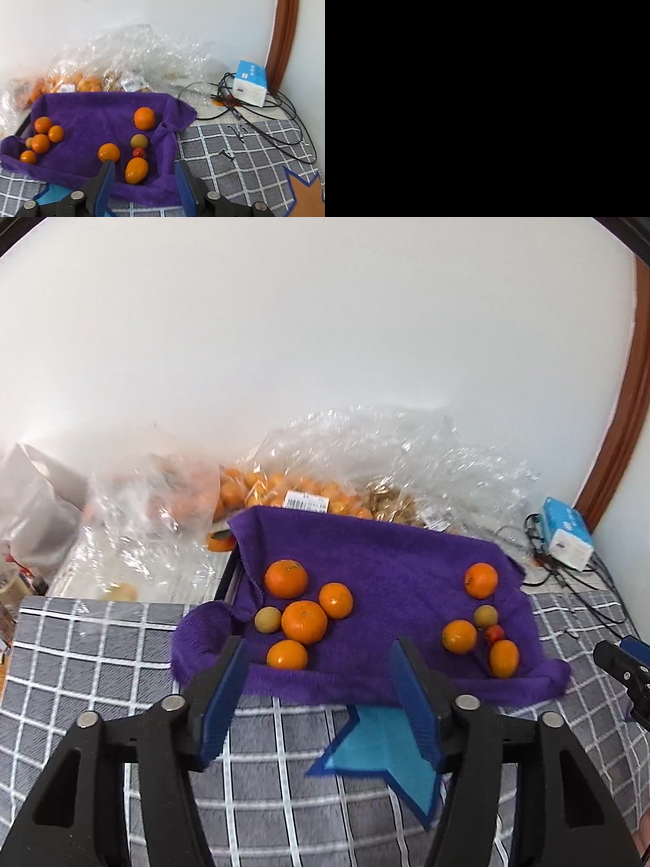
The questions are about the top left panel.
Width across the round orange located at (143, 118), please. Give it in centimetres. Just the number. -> 3.9
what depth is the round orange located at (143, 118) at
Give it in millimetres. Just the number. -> 285
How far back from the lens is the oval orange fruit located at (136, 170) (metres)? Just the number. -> 0.222
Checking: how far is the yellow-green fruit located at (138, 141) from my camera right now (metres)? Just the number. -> 0.265
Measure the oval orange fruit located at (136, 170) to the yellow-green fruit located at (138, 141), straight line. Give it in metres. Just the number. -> 0.055
